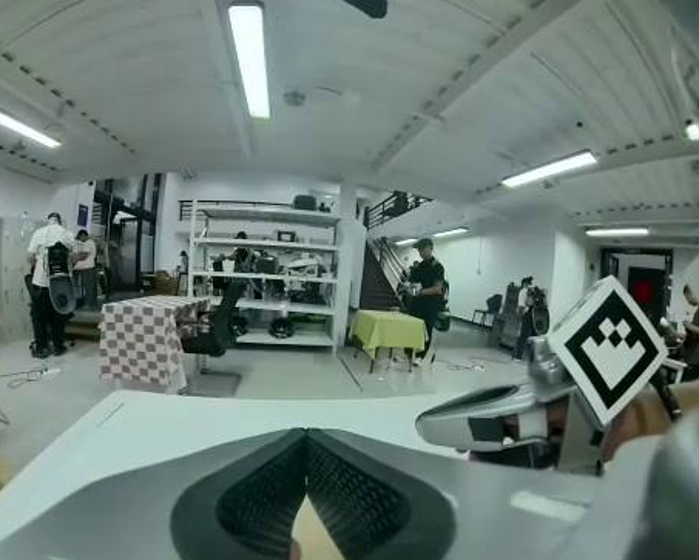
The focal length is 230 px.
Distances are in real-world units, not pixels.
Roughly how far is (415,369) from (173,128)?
4538mm

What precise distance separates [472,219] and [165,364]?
6332 mm

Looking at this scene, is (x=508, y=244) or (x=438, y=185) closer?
(x=438, y=185)

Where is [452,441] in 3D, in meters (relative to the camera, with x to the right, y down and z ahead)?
(0.088, 0.124, 0.155)

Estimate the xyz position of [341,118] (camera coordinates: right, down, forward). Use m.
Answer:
(-0.031, -1.933, 2.567)

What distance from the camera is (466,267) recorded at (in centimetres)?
566.0

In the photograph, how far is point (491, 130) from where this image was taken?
2.44m

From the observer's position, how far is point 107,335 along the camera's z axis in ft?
3.72

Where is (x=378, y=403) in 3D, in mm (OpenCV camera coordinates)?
(68, 253, 444)

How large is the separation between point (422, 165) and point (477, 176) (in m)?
0.98

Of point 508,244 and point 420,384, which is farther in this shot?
point 508,244

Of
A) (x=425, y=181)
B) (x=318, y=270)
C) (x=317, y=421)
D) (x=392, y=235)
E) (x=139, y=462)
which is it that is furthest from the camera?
(x=392, y=235)

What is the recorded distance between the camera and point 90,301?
2762mm

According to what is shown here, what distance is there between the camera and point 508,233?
186.60 inches

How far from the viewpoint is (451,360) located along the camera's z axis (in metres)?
3.47

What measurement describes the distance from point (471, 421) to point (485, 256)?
234.84 inches

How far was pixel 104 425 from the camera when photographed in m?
0.19

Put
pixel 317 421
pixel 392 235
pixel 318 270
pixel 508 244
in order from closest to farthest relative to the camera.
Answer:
pixel 317 421 < pixel 318 270 < pixel 508 244 < pixel 392 235

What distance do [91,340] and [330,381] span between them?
3467mm

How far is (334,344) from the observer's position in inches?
126.19

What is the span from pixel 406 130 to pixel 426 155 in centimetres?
69.3

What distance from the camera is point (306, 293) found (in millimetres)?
3975

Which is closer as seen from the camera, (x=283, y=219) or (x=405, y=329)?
(x=405, y=329)
